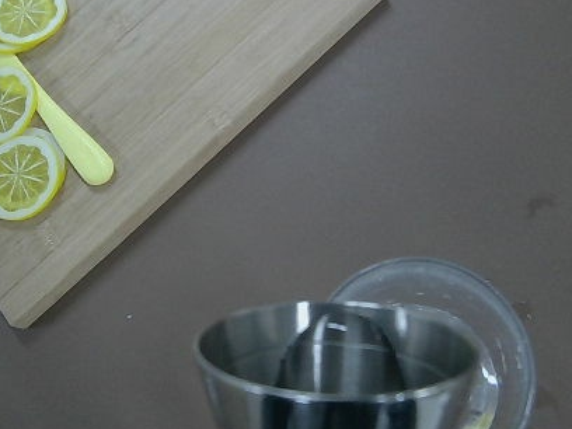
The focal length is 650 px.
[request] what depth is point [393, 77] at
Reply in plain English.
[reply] Measured from the camera, point [393, 77] is 16.8 in away.
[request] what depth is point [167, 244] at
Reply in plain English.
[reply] Measured from the camera, point [167, 244] is 16.5 in away.
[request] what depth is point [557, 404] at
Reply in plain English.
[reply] Measured from the camera, point [557, 404] is 13.9 in away.
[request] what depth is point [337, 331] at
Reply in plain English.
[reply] Measured from the camera, point [337, 331] is 9.3 in away.
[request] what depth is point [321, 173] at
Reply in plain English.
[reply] Measured from the camera, point [321, 173] is 16.4 in away.
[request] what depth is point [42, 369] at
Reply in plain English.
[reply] Measured from the camera, point [42, 369] is 16.1 in away.
